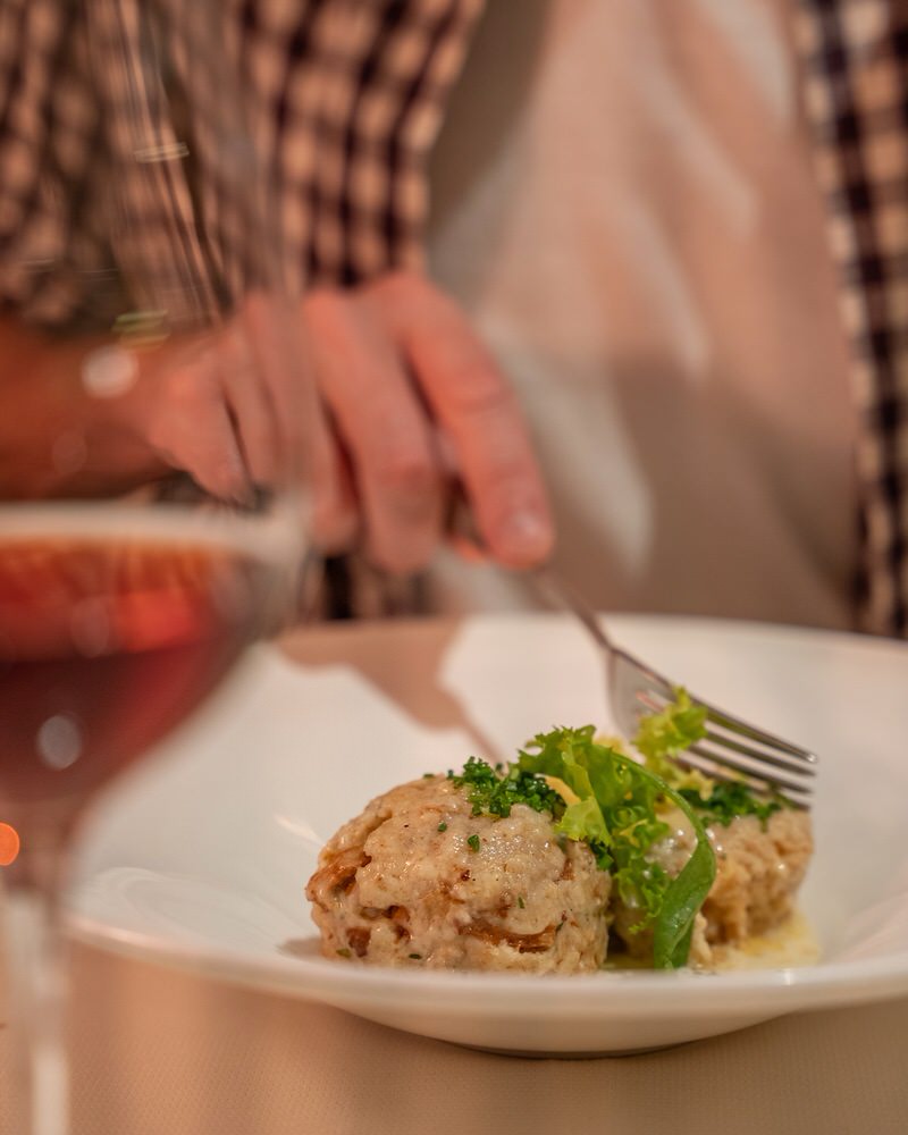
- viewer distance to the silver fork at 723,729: 50.3 centimetres
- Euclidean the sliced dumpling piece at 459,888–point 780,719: 16.4 centimetres
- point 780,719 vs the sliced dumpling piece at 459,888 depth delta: 13.6 centimetres
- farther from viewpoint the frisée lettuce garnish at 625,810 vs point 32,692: the frisée lettuce garnish at 625,810
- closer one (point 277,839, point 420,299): point 277,839
